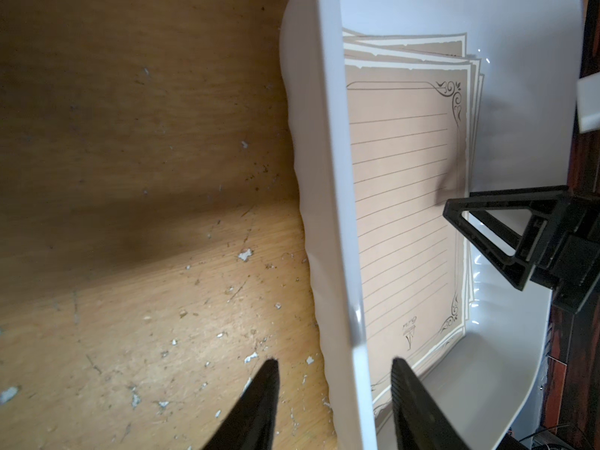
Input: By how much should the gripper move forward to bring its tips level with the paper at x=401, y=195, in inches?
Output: 5.0 inches
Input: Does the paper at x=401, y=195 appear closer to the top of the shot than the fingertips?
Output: yes
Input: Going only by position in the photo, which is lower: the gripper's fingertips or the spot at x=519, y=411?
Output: the spot at x=519, y=411
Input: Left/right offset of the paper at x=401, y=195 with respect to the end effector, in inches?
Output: right: 2.2 inches
